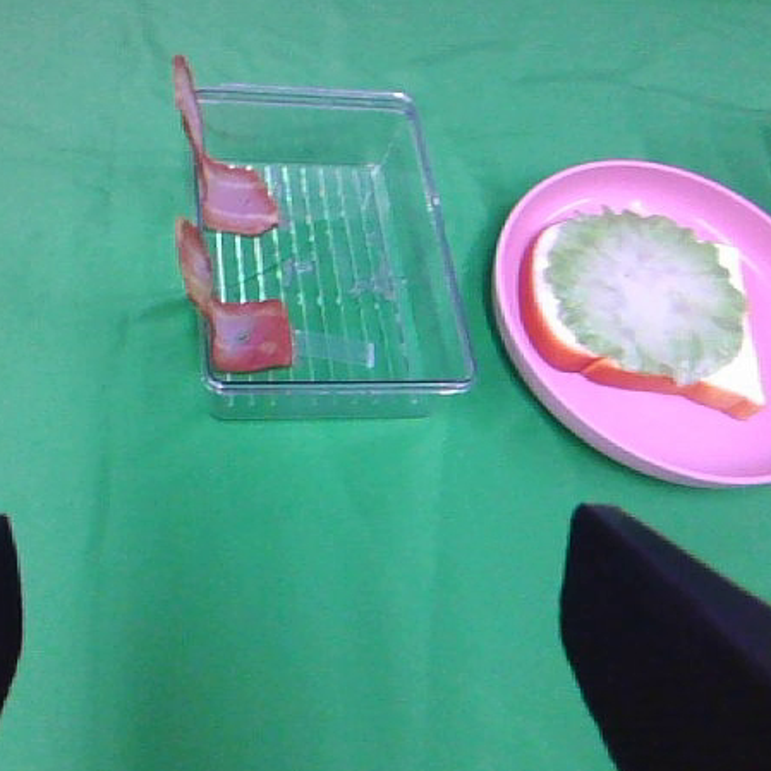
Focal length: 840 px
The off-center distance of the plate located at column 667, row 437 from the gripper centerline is 21.1 centimetres right.
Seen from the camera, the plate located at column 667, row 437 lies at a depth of 46.5 centimetres.
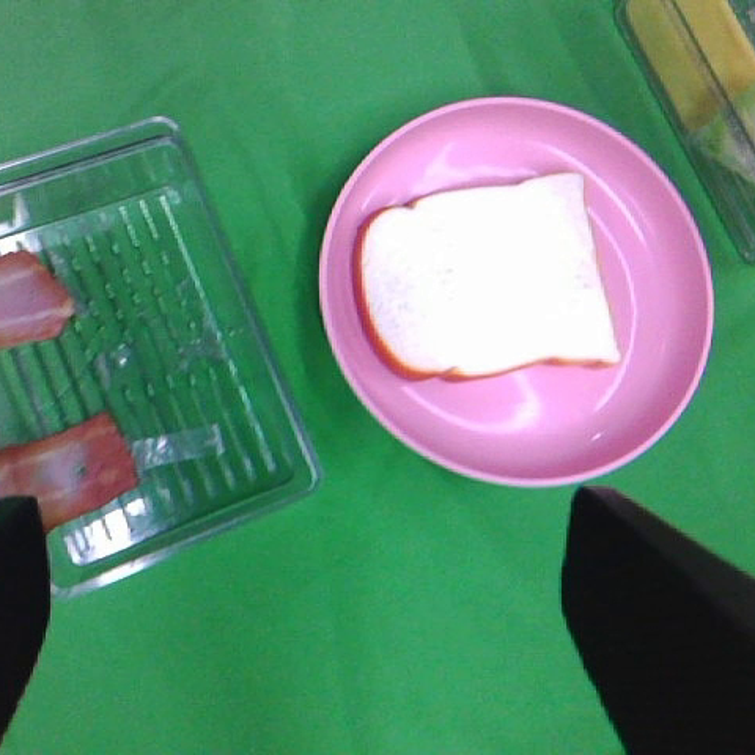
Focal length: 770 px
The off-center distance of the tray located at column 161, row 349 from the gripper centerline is 7.0 centimetres left.
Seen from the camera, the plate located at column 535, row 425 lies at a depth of 41.9 centimetres.
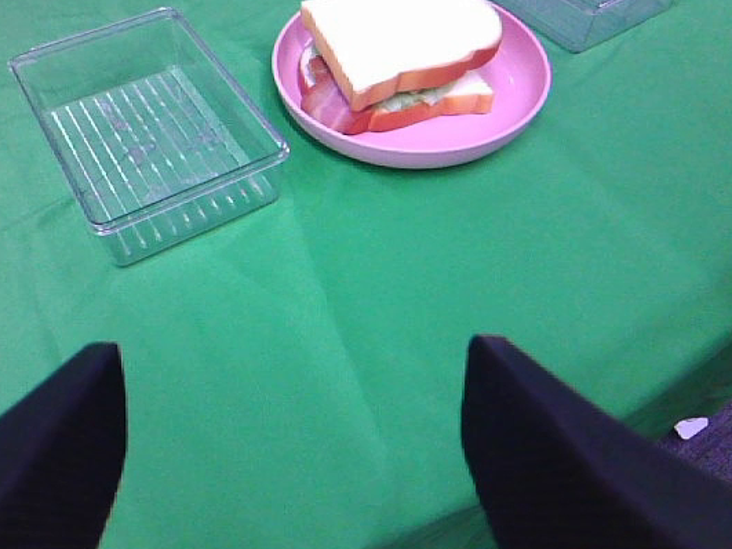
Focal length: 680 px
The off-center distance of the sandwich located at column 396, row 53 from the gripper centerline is 8.2 centimetres right.
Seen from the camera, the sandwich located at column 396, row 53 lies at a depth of 49.1 centimetres.
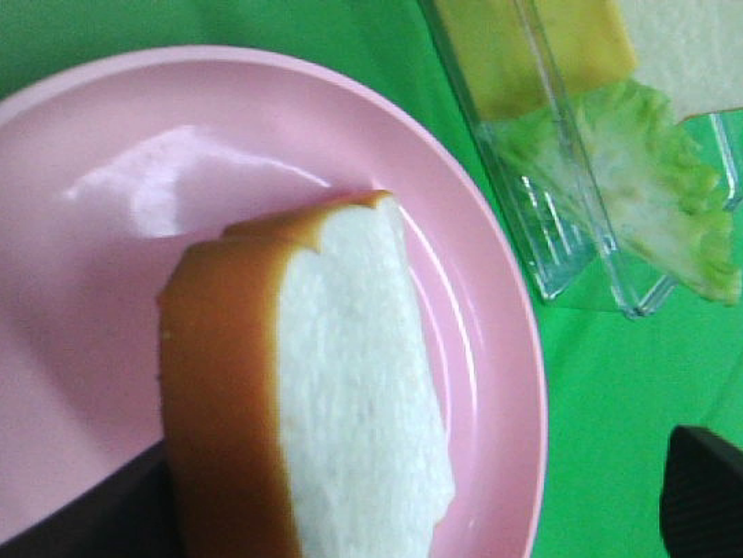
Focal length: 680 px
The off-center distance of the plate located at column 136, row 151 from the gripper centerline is 7.4 centimetres left.
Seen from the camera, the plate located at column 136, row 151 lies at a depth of 17.2 centimetres.
